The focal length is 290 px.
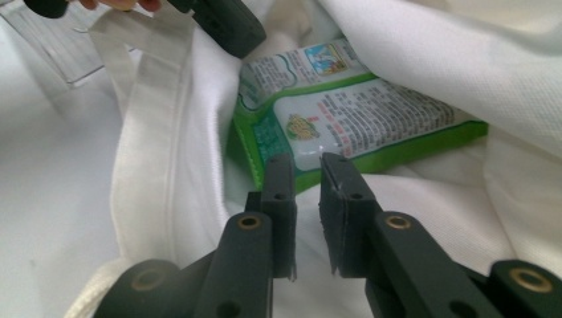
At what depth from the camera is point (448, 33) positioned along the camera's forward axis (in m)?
0.118

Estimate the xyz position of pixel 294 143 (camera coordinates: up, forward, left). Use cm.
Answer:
(0.7, 12.9, -0.6)

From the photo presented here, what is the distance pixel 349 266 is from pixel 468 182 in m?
0.111

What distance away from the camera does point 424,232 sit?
6.6 cm

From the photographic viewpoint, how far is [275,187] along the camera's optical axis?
0.266 feet

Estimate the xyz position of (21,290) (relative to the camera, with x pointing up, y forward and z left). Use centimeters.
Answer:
(-7.3, 15.7, 14.2)

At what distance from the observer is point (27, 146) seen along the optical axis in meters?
0.227

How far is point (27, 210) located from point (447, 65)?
25.6cm

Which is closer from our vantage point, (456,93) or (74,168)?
(456,93)

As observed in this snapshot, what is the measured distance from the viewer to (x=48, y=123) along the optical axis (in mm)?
239

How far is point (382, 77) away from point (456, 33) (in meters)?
0.042

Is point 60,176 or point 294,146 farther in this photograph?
point 60,176

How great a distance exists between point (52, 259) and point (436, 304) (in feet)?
0.658

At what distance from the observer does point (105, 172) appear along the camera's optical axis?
19.7cm

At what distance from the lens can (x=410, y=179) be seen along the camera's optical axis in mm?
141

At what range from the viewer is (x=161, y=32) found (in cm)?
19.3

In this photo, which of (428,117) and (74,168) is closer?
(428,117)

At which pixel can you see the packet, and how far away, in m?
(358, 119), 0.148 m
